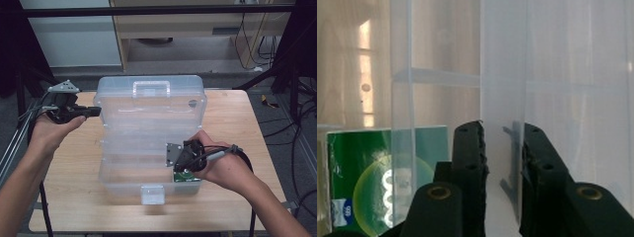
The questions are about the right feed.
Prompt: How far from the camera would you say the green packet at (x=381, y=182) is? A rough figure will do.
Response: 17 centimetres

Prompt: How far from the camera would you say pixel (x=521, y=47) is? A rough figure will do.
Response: 10 centimetres

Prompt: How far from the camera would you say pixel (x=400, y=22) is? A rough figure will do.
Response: 26 centimetres

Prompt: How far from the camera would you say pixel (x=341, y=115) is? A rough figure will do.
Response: 24 centimetres

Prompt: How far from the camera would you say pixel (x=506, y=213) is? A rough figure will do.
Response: 9 centimetres

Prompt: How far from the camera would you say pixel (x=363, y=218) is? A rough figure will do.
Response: 16 centimetres

